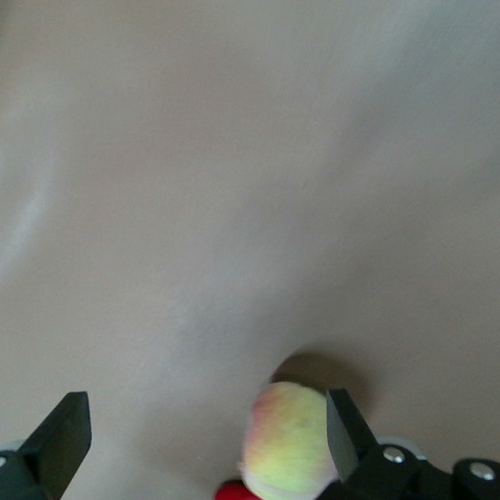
The gap between the jaw tips and the peach near x=288, y=464 is about 5.4 inches.
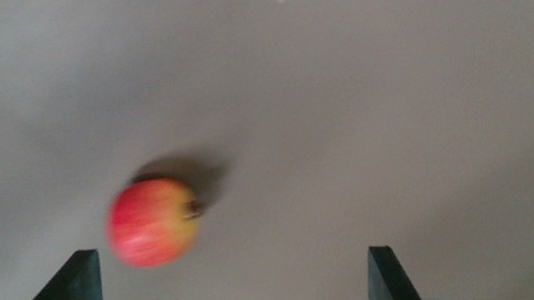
The gap between the jaw tips and the red fruit near x=153, y=223 is about 9.8 inches.
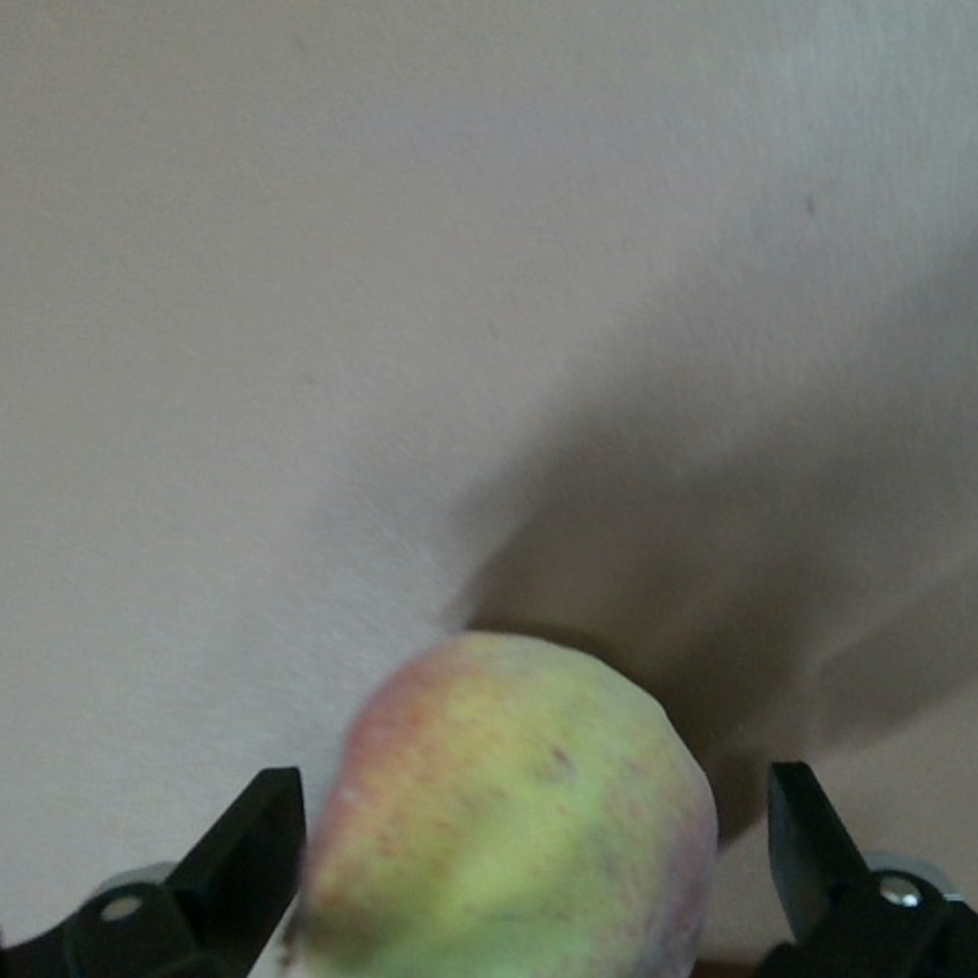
The gap between the jaw tips and the peach near x=518, y=820 is about 1.6 inches.
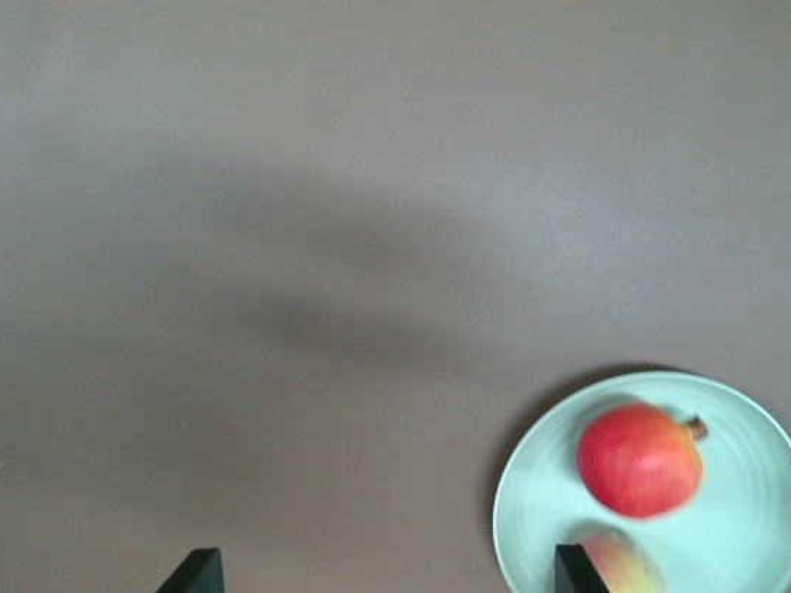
The gap between the jaw tips and the red fruit near x=637, y=458 is about 9.4 inches.
